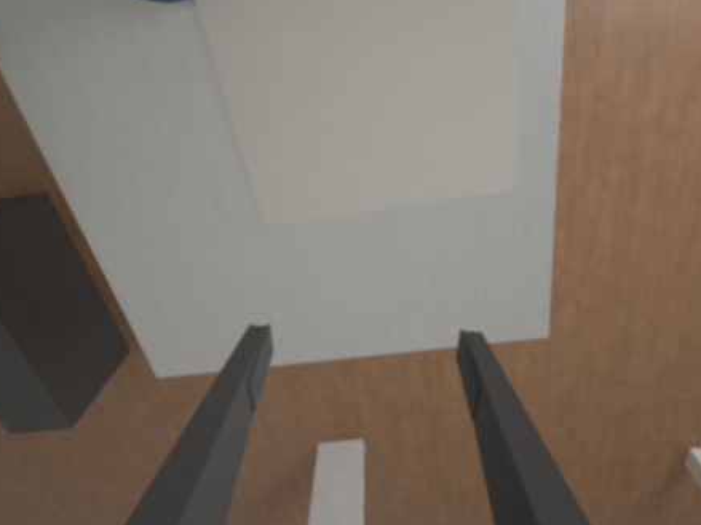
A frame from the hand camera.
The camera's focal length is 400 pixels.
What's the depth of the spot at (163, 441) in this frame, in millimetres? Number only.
1817

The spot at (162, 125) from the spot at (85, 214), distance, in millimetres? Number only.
149

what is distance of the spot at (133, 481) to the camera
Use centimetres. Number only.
197.3

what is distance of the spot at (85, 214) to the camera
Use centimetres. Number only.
45.2

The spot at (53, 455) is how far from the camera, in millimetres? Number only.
1901

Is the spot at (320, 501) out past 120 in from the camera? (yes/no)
No

